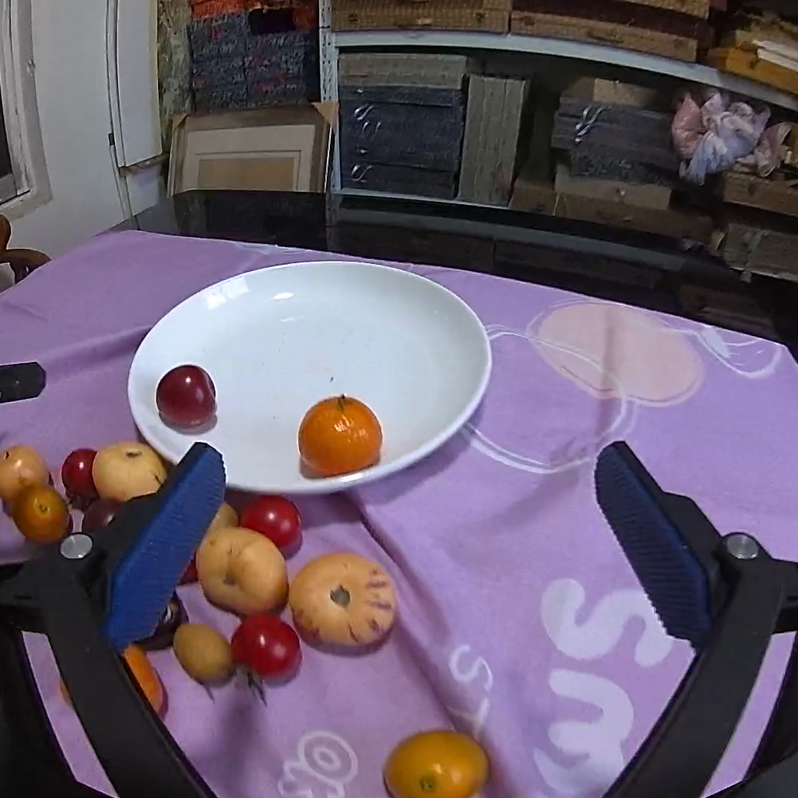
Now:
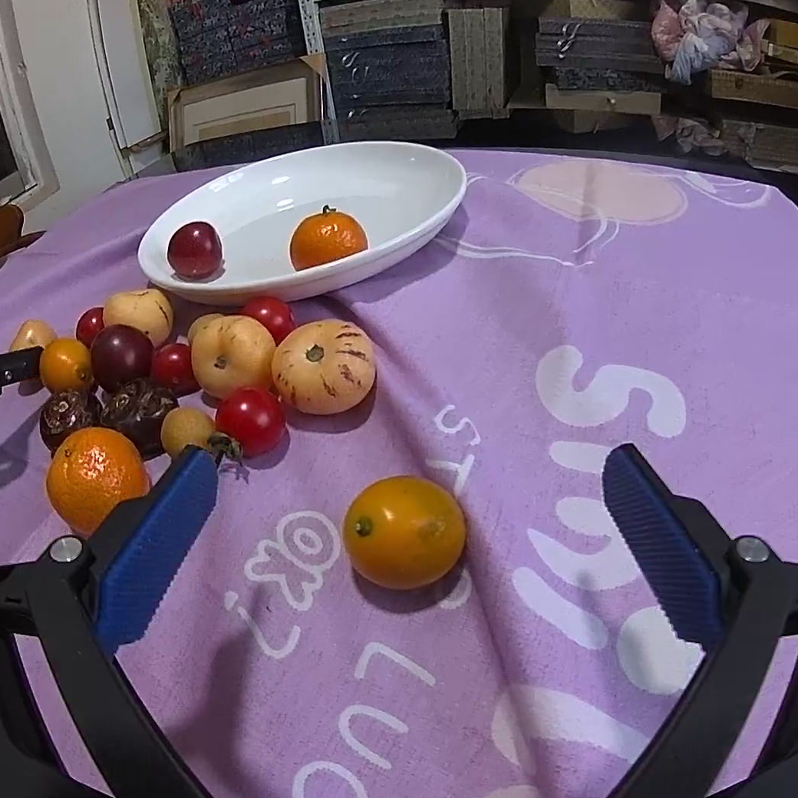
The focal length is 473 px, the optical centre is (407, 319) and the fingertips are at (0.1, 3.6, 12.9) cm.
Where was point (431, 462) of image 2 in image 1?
[446, 706]
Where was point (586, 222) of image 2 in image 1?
[606, 400]
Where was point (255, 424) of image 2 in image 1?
[272, 656]
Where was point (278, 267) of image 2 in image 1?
[283, 439]
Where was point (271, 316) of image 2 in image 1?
[278, 521]
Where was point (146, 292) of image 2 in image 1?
[139, 452]
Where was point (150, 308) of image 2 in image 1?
[144, 478]
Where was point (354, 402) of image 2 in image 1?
[374, 640]
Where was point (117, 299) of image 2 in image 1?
[109, 461]
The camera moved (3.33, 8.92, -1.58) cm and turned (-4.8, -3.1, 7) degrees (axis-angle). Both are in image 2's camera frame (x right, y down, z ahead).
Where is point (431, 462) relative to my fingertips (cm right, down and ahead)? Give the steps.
In image 1: (446, 706)
Lens distortion: too large to triangulate
Depth by eye ≈ 17.0 cm
Right of the camera ≈ 0.9 cm
Down from the camera ≈ 5.3 cm
Offset = (right, down, depth) - fingertips = (0.9, 5.3, 17.0) - (0.1, 3.6, 12.9) = (0.8, 1.7, 4.1) cm
Would the fingertips close on that exact spot? no
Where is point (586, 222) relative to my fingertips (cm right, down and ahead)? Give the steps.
In image 1: (606, 400)
Lens distortion: too large to triangulate
Depth by eye ≈ 33.3 cm
Right of the camera ≈ 13.5 cm
Down from the camera ≈ -7.4 cm
Offset = (right, down, depth) - fingertips = (13.5, -7.4, 33.3) - (0.1, 3.6, 12.9) = (13.4, -11.0, 20.4) cm
Would the fingertips close on that exact spot? no
